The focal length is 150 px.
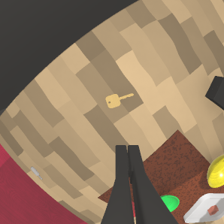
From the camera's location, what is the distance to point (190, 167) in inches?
13.68

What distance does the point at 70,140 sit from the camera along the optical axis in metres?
0.328

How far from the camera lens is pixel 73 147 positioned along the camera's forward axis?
1.095 feet

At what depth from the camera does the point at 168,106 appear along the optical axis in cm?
30.2

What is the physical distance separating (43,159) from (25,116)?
11.9 cm

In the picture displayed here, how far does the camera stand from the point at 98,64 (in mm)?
280

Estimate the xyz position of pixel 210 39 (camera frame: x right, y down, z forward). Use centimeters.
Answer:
(21.5, -15.7, 25.5)

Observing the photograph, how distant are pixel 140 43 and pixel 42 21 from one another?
0.179 m

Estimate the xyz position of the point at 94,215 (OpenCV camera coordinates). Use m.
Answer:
(-0.059, 0.334, 0.411)

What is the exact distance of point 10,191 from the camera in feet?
1.548

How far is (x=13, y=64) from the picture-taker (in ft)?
0.785

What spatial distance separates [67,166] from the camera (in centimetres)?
35.1

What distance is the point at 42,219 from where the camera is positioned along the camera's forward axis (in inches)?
20.14

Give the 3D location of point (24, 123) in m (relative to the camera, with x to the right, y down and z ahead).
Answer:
(-0.208, 0.029, 0.319)
